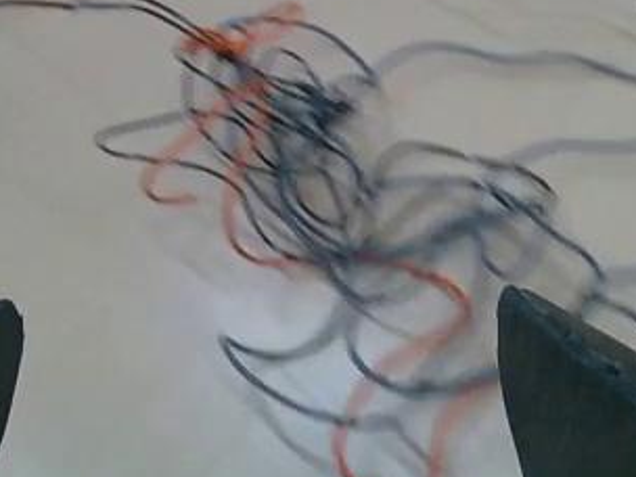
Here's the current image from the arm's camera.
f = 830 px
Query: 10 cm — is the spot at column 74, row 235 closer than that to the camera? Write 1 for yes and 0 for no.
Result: 0
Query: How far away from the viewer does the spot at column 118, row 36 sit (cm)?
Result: 33
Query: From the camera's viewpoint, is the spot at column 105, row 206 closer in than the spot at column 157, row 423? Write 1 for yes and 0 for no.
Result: 0
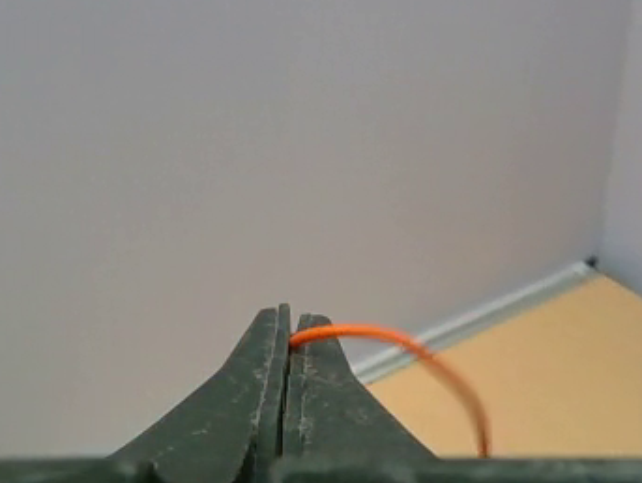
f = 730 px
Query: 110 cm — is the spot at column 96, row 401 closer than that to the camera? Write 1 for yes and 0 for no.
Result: 1
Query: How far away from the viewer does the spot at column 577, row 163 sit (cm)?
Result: 97
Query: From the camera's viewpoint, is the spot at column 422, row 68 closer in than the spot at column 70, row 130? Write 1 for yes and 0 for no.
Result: 0
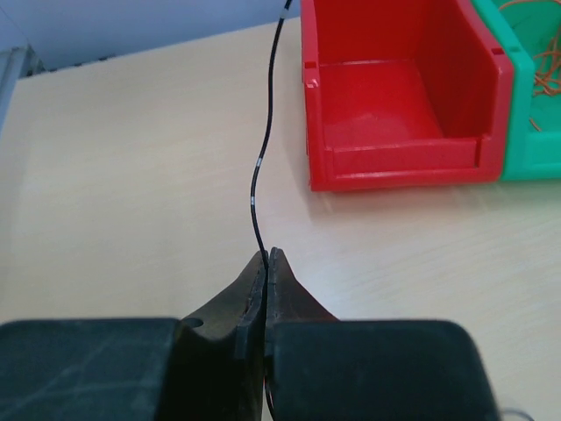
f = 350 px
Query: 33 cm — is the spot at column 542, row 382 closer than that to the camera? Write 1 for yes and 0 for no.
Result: 1
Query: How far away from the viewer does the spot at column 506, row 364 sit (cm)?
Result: 18
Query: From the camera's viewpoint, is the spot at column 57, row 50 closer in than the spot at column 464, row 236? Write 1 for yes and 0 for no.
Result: 0
